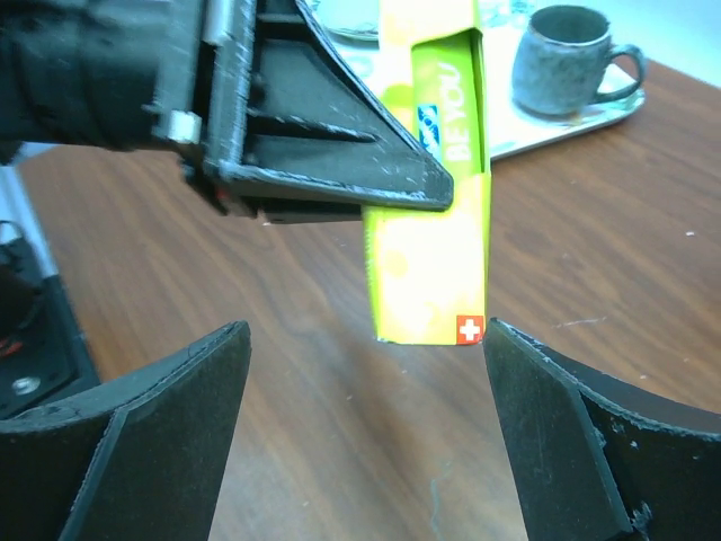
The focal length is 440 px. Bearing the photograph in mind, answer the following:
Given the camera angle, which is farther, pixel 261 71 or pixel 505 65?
pixel 505 65

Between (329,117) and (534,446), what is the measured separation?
125 mm

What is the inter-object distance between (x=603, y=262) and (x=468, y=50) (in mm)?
278

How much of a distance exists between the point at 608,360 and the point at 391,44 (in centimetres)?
28.4

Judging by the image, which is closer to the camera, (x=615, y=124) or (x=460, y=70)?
(x=460, y=70)

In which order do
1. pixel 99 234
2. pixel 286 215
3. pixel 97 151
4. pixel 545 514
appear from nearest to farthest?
1. pixel 545 514
2. pixel 286 215
3. pixel 99 234
4. pixel 97 151

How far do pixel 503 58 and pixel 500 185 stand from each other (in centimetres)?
22.3

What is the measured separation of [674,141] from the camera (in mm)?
461

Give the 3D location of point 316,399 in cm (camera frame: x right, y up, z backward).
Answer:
(-4.1, -9.4, -34.1)

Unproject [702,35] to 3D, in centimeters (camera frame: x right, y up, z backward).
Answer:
(39.2, 28.5, -51.7)

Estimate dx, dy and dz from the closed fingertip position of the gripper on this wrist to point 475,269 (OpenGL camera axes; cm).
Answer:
(4.0, 2.1, -1.0)

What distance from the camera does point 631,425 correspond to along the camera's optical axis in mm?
66

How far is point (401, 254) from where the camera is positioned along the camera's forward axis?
163 millimetres

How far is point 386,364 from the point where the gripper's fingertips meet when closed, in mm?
209

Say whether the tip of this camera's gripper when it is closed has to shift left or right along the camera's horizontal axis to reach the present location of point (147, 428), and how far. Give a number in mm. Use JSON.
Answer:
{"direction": "left", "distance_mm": 41}

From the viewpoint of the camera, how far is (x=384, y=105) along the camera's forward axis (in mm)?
170

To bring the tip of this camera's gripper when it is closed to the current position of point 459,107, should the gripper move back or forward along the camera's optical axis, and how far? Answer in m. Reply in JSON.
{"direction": "forward", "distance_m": 0.021}

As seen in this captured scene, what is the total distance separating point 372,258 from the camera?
0.166m

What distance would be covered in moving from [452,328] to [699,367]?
0.278 metres

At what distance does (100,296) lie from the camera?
418 millimetres

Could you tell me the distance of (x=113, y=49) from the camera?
0.152 metres

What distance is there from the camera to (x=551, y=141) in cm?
46.6

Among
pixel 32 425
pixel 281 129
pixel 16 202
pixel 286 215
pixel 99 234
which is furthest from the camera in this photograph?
pixel 16 202

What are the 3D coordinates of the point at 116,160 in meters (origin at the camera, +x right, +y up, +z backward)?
(-0.307, 0.142, -0.533)

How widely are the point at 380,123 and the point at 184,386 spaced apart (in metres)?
0.113

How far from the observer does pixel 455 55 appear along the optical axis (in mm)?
174

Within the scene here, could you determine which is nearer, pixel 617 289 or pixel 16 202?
pixel 617 289
